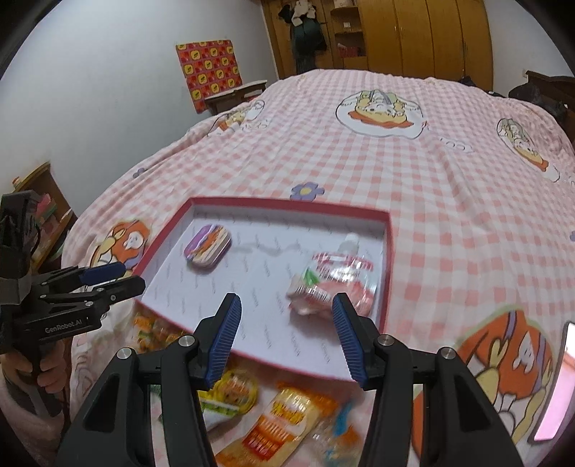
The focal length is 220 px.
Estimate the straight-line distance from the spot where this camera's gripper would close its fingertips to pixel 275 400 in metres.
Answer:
0.087

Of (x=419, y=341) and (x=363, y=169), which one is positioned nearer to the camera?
(x=419, y=341)

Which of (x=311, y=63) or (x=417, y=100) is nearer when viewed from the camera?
(x=417, y=100)

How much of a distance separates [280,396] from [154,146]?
1.954 meters

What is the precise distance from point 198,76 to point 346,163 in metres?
2.158

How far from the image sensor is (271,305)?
8.27 inches

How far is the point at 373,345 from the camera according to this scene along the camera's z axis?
0.074 metres

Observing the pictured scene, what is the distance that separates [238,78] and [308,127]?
7.855 ft

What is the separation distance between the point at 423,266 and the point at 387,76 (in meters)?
0.885

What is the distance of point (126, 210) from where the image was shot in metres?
0.384

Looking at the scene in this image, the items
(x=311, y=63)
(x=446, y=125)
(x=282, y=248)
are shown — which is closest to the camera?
(x=282, y=248)

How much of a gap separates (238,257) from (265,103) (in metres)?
0.720

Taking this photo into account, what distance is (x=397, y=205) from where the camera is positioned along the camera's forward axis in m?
0.271

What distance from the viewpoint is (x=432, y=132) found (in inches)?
15.43

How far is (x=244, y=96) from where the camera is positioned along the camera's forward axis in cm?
186.1

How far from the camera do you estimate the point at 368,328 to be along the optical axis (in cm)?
8.4

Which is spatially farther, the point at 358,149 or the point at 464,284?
the point at 358,149

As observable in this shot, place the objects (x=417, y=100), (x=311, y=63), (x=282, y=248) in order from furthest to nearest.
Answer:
(x=311, y=63) → (x=417, y=100) → (x=282, y=248)

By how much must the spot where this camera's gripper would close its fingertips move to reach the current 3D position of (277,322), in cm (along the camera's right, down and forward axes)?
(-1.1, 3.9, 6.7)

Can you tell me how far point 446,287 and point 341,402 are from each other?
0.485 ft

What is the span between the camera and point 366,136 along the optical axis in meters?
0.448

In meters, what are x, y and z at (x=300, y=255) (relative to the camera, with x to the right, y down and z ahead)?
(0.014, 0.015, 0.242)

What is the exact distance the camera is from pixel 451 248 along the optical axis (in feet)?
0.661

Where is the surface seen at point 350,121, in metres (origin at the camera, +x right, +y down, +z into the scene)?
(0.169, -0.324, 0.516)

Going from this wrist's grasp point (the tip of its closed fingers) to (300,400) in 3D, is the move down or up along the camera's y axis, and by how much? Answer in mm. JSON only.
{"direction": "down", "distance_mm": 82}

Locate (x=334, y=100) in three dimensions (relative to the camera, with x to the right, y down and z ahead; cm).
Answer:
(15.4, -46.3, 60.9)

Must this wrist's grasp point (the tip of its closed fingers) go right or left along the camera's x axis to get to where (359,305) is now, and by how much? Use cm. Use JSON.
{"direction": "right", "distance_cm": 5.4}
